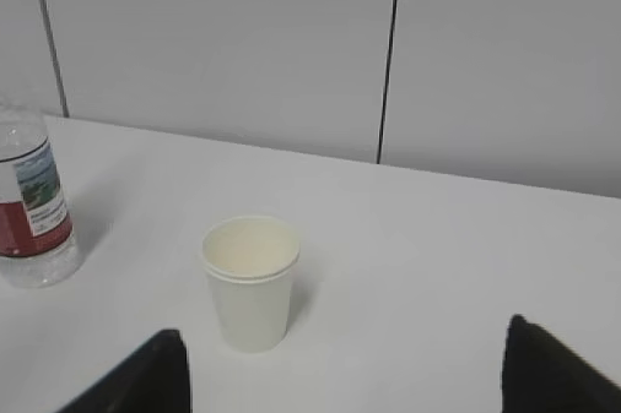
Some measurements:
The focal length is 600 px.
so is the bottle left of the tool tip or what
Yes
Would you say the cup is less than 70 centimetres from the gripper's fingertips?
Yes
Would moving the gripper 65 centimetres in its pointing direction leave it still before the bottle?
No
